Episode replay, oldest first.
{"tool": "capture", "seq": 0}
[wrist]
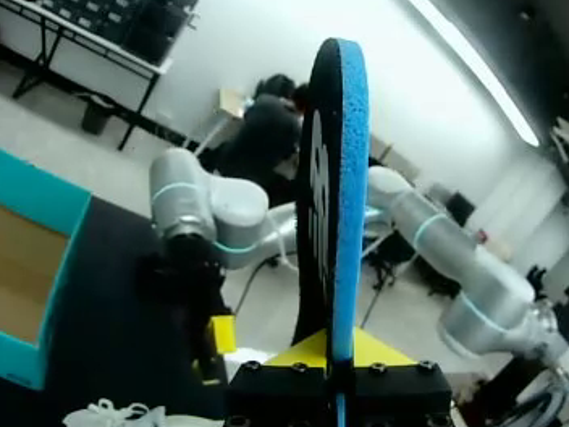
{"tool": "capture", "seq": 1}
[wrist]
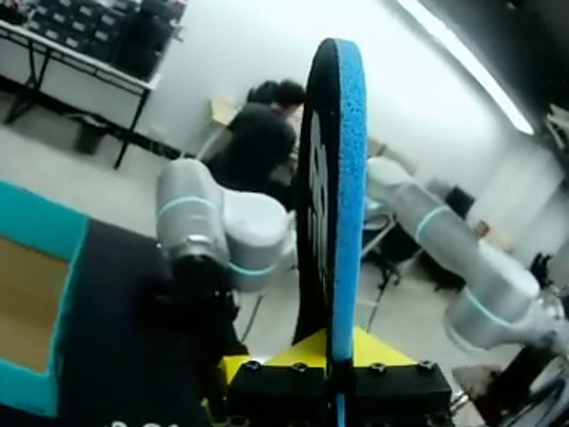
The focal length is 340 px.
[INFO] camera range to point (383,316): 2.88 m
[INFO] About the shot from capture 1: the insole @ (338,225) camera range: 0.08 m
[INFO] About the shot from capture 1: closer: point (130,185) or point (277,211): point (277,211)
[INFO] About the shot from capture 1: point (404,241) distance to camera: 3.39 m
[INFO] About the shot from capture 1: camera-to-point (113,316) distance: 0.69 m
